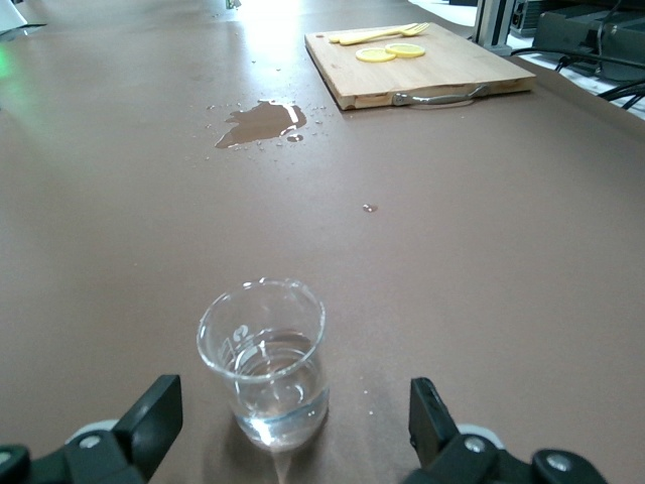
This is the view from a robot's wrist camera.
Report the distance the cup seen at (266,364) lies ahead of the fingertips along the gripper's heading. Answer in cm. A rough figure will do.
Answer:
Looks like 4 cm.
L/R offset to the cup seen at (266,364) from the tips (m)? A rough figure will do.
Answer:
Estimate: 0.02 m left.
